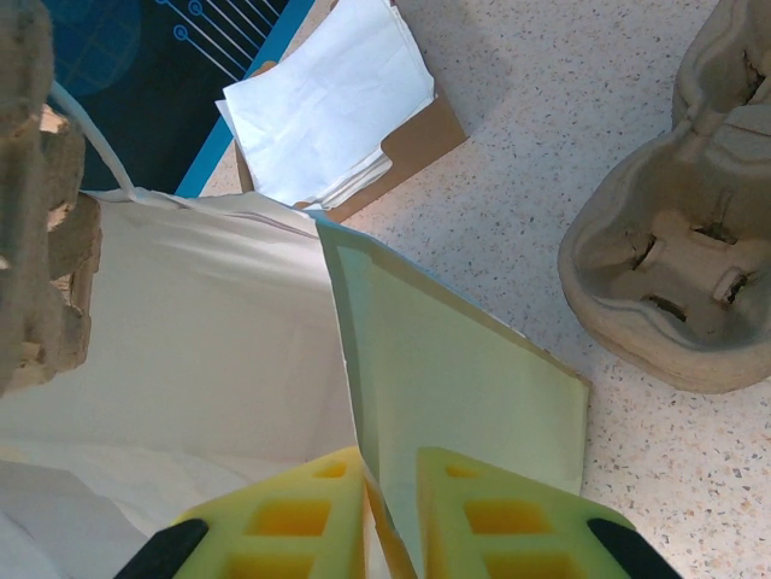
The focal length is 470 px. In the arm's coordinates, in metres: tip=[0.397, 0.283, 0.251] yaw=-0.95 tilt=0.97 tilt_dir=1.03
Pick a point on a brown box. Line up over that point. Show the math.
Brown box: at (431, 133)
Where the gripper would land: (406, 470)
Error right in the picture: about -0.076 m, after correcting for the viewing angle (in raw pixels, the point is right of the landing spot)
Error up in the picture: about 0.274 m
Picture right, in the arm's axes = (cos(yaw), sin(yaw)) = (cos(-0.95), sin(-0.95)) = (0.582, -0.813)
Picture up, in the arm's axes = (-sin(yaw), cos(yaw)) = (0.813, 0.582)
Move = error right * picture right + error up * picture up = -0.076 * (0.582, -0.813) + 0.274 * (0.813, 0.582) = (0.179, 0.221) m
Target = tip + move = (0.397, 0.283) + (0.179, 0.221) = (0.576, 0.504) m
Distance to move = sqrt(0.179^2 + 0.221^2) = 0.284 m
Lined up already (within 0.02 m)? 0.284 >= 0.02, so no
